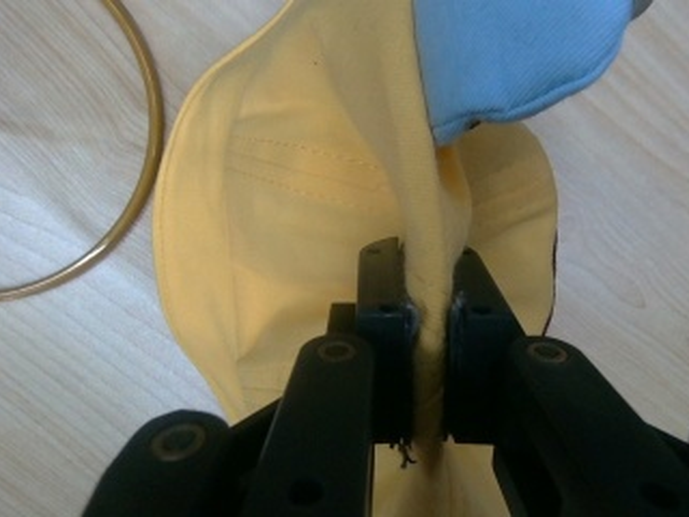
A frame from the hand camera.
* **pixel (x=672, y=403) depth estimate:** 22.8 centimetres
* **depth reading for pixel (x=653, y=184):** 22.2 centimetres
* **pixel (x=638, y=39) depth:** 21.8 centimetres
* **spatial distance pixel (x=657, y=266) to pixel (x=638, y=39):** 11.1 centimetres
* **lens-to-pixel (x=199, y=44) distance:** 21.2 centimetres
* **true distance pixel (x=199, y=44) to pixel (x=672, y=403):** 28.8 centimetres
